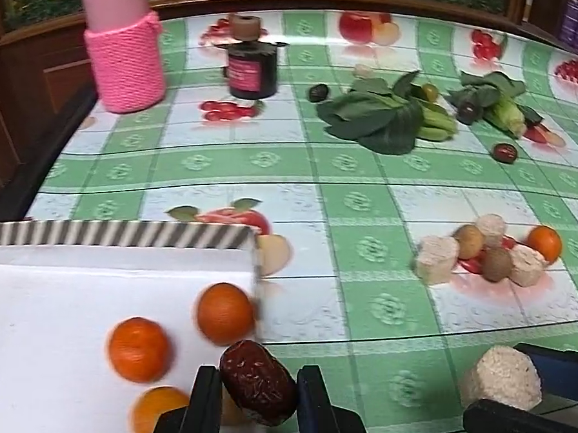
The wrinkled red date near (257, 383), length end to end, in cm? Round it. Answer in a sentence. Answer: End to end, the wrinkled red date near (257, 383) spans about 3 cm.
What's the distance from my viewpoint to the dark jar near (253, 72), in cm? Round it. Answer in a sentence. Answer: The dark jar near (253, 72) has a depth from the camera of 38 cm.
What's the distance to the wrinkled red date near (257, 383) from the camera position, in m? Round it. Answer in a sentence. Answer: Looking through the camera, the wrinkled red date near (257, 383) is about 0.11 m away.
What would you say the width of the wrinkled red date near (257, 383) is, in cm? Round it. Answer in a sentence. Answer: The wrinkled red date near (257, 383) has a width of 2 cm.
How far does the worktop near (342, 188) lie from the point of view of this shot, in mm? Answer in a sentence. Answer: In this image, the depth of the worktop near (342, 188) is roughly 301 mm.
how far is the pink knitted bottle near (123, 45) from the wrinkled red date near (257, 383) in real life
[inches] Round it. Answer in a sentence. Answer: The segment joining the wrinkled red date near (257, 383) and the pink knitted bottle near (123, 45) has a length of 14 in.
